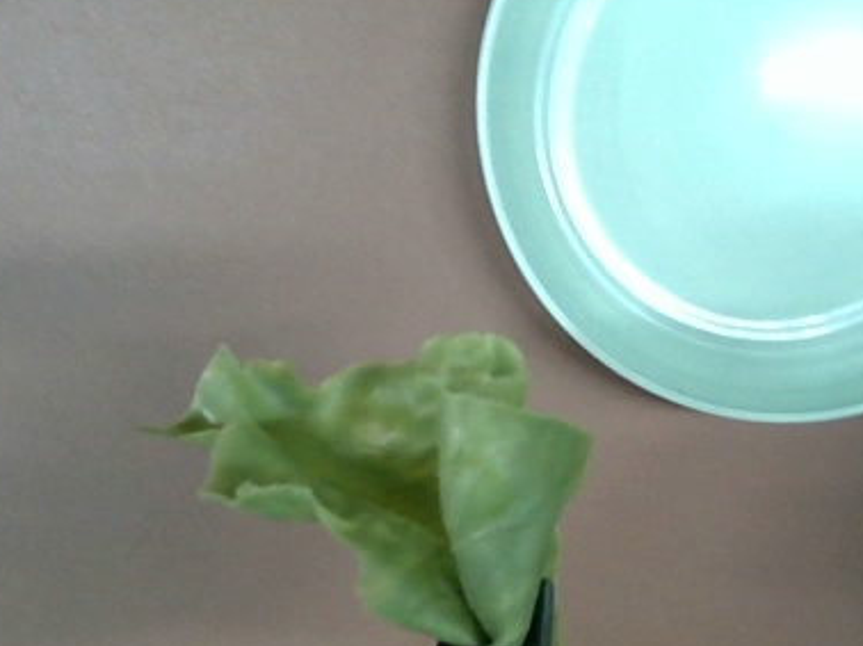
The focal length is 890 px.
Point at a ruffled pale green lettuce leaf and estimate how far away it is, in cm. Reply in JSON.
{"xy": [421, 459], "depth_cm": 13.6}
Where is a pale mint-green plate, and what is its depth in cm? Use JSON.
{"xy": [802, 51], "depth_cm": 28.5}
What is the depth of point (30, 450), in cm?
31.6
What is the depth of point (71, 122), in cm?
29.5
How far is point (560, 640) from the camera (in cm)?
33.0
